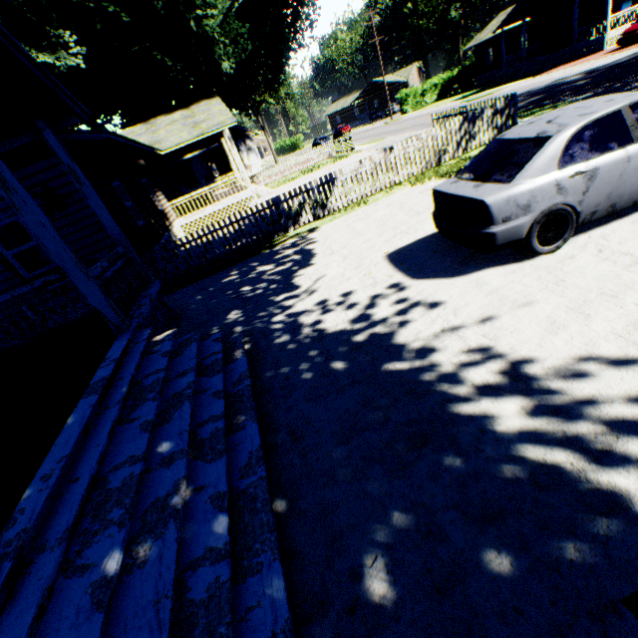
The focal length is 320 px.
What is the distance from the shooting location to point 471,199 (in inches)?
181

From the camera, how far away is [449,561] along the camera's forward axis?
216 centimetres

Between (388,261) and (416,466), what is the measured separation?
4.47 m

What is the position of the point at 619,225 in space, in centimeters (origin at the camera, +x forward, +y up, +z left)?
(473, 138, -446)

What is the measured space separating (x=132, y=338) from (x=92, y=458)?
2436 mm

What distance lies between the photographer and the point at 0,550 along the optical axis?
218cm

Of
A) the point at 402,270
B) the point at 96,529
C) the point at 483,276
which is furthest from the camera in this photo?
the point at 402,270

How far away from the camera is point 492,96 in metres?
25.7

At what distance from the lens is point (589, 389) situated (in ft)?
9.25

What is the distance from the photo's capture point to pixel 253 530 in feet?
8.61

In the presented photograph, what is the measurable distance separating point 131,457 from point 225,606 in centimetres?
158

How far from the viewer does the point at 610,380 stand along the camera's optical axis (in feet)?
9.26

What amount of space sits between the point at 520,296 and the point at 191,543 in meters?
4.50

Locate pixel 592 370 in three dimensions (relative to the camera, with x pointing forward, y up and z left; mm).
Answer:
(2959, -476, -2538)

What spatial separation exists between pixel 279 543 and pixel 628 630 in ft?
7.18

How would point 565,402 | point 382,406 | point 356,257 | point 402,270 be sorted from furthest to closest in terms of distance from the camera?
1. point 356,257
2. point 402,270
3. point 382,406
4. point 565,402

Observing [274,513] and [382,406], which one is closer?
[274,513]

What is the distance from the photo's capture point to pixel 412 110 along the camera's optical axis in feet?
147

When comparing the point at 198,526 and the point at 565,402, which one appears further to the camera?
the point at 565,402

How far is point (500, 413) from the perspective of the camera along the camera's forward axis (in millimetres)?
2922

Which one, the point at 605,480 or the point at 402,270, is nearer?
the point at 605,480

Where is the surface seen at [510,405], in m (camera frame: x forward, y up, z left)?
(2.95, -0.80, -1.78)

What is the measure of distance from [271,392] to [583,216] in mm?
5077
